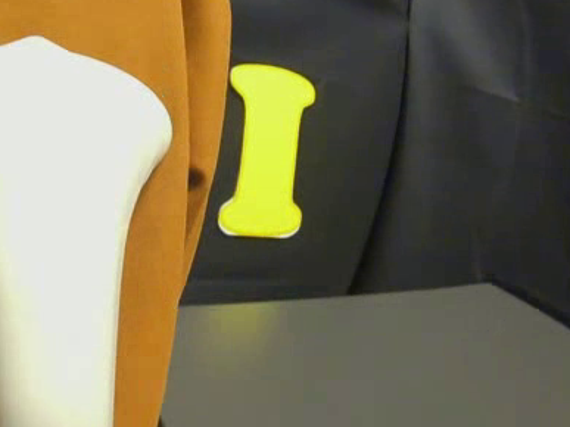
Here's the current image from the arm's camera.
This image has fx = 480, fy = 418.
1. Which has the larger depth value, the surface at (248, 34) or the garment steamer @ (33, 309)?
The farther one is the surface at (248, 34).
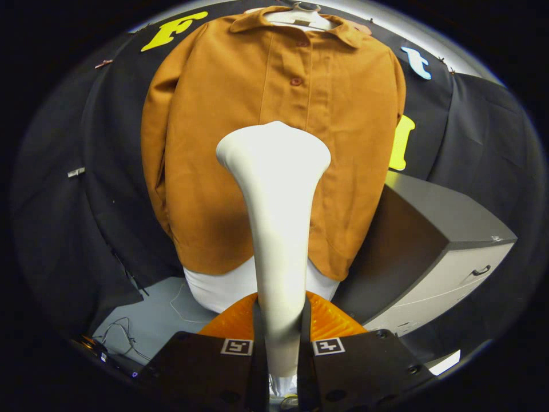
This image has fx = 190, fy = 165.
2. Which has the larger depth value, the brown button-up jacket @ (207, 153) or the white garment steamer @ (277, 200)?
The farther one is the brown button-up jacket.
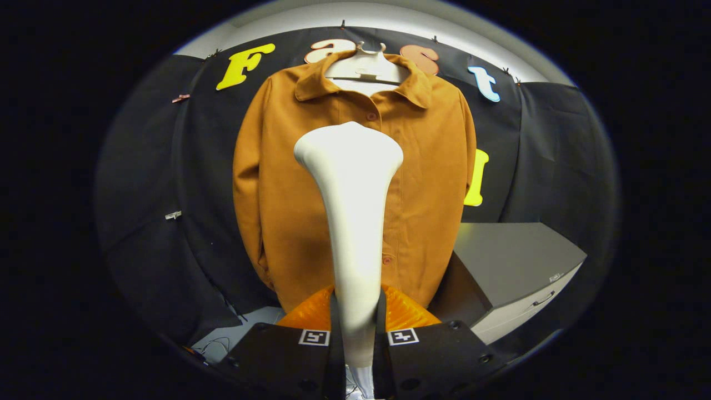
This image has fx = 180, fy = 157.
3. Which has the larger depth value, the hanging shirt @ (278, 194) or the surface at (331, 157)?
The farther one is the hanging shirt @ (278, 194).
